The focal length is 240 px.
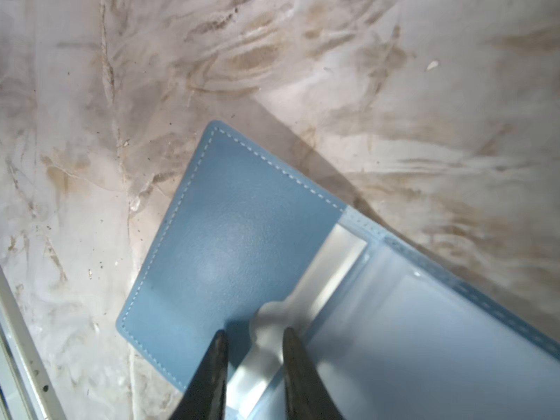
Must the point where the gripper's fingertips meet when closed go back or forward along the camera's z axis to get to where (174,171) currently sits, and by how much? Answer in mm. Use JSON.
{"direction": "forward", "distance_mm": 27}

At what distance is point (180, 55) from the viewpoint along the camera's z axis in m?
0.12

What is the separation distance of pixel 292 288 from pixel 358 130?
0.06 m

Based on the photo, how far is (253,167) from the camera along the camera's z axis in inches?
3.65

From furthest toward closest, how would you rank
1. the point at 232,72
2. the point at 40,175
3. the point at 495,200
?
the point at 40,175, the point at 232,72, the point at 495,200

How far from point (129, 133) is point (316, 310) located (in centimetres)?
13.8

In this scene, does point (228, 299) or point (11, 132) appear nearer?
point (228, 299)

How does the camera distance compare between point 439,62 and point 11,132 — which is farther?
point 11,132

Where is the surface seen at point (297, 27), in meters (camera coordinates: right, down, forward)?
(0.007, -0.075, 0.105)

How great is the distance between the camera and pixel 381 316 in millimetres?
86

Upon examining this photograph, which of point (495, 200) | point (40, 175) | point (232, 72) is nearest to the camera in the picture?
point (495, 200)

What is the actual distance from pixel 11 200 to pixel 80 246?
3.85 inches

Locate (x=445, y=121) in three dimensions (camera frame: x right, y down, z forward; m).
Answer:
(0.057, -0.029, 0.088)

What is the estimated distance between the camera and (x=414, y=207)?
3.54 inches

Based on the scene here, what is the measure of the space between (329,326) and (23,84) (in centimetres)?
28.0

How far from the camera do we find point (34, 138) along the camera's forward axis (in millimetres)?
164

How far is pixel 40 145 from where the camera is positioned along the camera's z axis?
0.528ft

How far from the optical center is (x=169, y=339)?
10.2cm

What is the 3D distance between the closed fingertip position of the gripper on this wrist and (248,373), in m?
0.01

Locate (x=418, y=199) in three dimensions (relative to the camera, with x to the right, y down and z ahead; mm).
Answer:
(48, -3, 90)

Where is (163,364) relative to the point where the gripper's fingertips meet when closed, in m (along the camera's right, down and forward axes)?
(-0.044, 0.016, 0.009)

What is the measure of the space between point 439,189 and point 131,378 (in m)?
0.17

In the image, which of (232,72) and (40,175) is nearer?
(232,72)

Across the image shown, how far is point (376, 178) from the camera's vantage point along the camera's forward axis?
94mm

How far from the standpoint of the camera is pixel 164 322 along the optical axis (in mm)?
102

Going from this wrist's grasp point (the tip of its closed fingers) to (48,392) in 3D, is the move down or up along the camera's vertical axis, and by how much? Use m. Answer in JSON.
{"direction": "down", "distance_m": 0.068}

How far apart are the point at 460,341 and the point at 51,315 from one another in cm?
22.9
